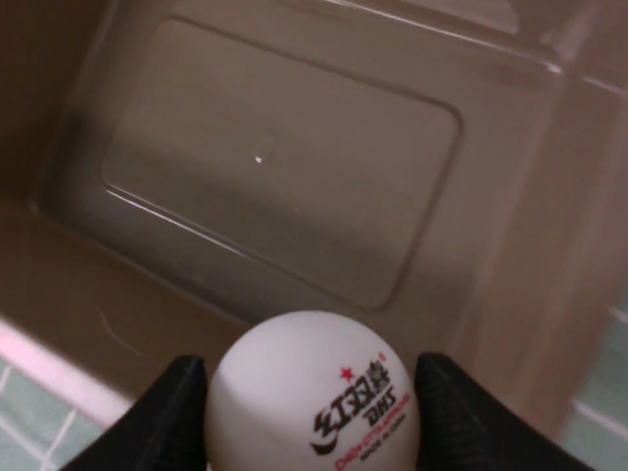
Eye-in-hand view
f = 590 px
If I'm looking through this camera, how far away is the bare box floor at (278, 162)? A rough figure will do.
30 cm
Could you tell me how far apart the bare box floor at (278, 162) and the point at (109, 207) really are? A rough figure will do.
10 cm
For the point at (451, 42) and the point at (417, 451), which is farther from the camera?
the point at (451, 42)
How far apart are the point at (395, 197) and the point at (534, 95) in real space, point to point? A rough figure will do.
8 cm
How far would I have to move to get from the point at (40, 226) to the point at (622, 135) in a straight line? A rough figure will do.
29 cm
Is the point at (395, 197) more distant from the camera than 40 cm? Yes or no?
no
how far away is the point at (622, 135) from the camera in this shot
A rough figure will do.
19 cm
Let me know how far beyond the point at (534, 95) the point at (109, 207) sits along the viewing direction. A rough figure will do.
6 cm
